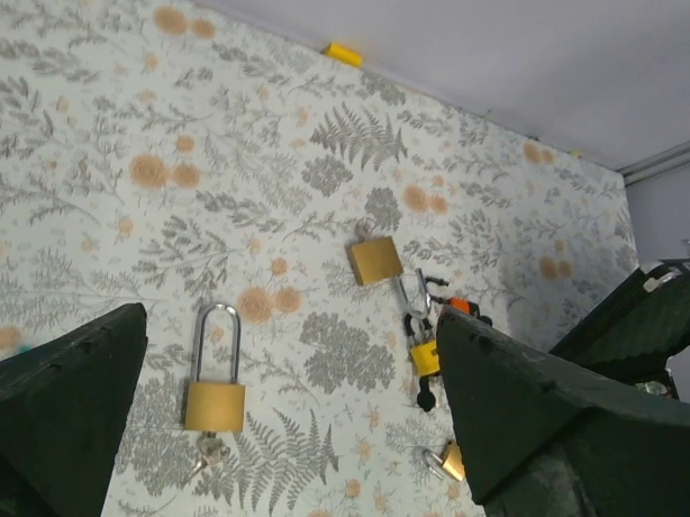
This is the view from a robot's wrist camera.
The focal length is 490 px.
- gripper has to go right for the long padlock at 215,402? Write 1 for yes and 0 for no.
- 0
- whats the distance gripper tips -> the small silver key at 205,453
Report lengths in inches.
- About 14.3 inches
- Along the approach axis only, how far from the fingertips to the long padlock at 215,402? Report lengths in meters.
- About 0.104 meters
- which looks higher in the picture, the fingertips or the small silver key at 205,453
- The fingertips
